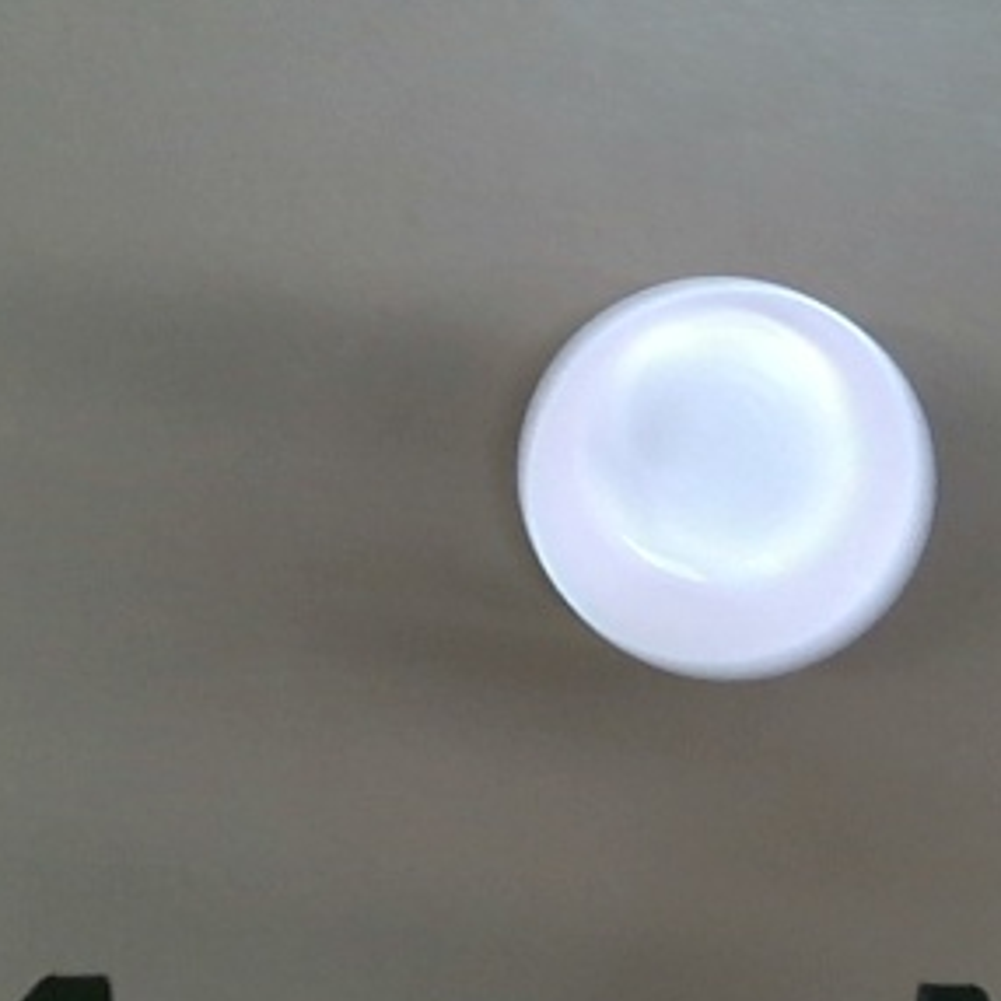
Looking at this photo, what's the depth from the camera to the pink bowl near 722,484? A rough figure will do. 44 cm
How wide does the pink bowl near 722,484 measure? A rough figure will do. 13 cm
